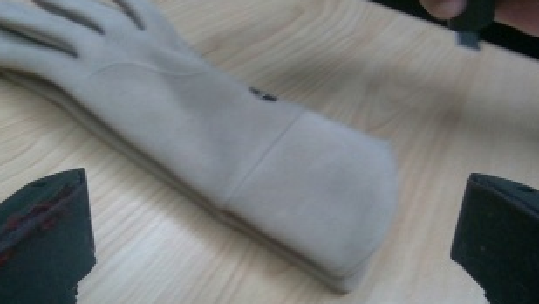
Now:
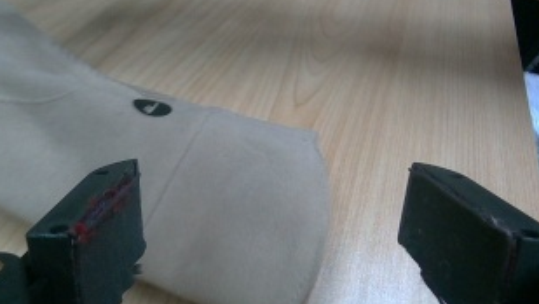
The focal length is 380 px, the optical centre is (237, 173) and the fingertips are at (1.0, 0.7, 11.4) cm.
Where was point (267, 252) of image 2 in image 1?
[343, 213]
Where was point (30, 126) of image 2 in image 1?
[168, 91]
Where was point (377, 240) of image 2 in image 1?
[431, 241]
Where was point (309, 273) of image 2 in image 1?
[378, 234]
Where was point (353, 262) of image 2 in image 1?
[407, 252]
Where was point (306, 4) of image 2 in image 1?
[383, 57]
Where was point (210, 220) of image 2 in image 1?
[299, 182]
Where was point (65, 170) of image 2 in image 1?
[189, 125]
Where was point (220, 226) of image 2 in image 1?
[305, 189]
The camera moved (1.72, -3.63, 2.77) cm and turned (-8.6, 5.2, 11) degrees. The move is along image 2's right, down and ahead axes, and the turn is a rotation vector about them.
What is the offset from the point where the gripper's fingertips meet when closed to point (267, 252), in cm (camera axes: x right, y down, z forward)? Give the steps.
Same point in image 1: (343, 213)
Lens distortion: small
Without the rotation = (343, 213) rotated by (8.6, -5.2, -11) degrees = (307, 139)
Disparity in y = 139 - 252 = -113 px
Pixels from centre = 139 - 173 = -34 px
Depth = (focal length * move down - pixels from centre * move ahead) / disparity = (380 * (-3.63) - (-34) * 2.77) / (-113) = (-1379.4 - (-94.18)) / (-113) = -1285.22 / (-113) = 11.4 cm
Right of the camera = (x - centre x) * depth / focal length = (267 - 237) * 11.4 / 380 = 0.9 cm
Down from the camera = (y - centre y) * depth / focal length = (252 - 173) * 11.4 / 380 = 2.4 cm
From the fingertips = (right, down, depth) - fingertips = (0.9, 2.4, 11.4) - (1.0, 0.7, 11.4) = (-0.1, 1.7, 0.0) cm
Between the fingers? maybe
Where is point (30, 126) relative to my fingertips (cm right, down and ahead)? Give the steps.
Same point in image 1: (168, 91)
Lens distortion: small
Without the rotation = (168, 91) rotated by (8.6, -5.2, -11) degrees = (107, 46)
Disparity in y = 46 - 126 = -80 px
Pixels from centre = 46 - 173 = -127 px
Depth = (focal length * move down - pixels from centre * move ahead) / disparity = (380 * (-3.63) - (-127) * 2.77) / (-80) = (-1379.4 - (-351.79)) / (-80) = -1027.61 / (-80) = 12.8 cm
Right of the camera = (x - centre x) * depth / focal length = (30 - 237) * 12.8 / 380 = -7.0 cm
Down from the camera = (y - centre y) * depth / focal length = (126 - 173) * 12.8 / 380 = -1.6 cm
From the fingertips = (right, down, depth) - fingertips = (-7.0, -1.6, 12.8) - (1.0, 0.7, 11.4) = (-8.0, -2.3, 1.4) cm
Between the fingers? no
